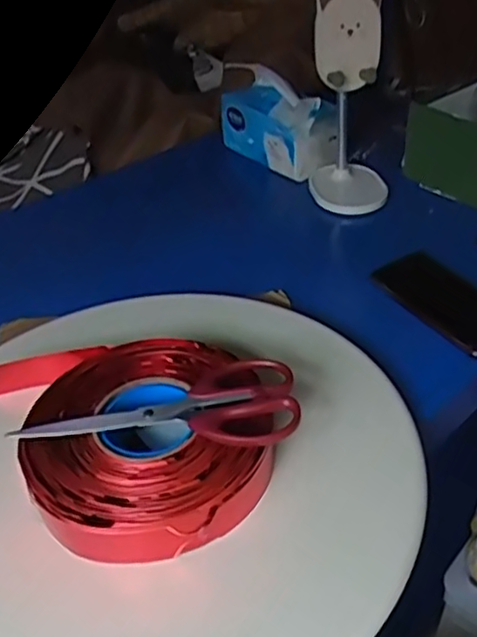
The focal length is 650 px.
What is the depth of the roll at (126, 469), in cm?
48.8
